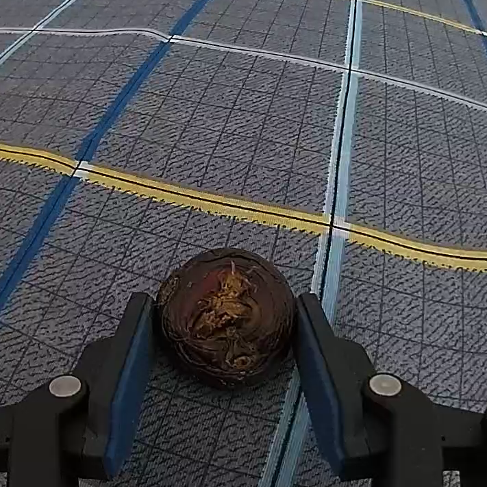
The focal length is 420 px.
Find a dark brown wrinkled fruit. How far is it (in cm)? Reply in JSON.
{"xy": [226, 307], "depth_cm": 10.0}
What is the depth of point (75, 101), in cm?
19.5
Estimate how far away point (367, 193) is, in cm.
15.7
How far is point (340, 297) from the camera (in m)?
0.130
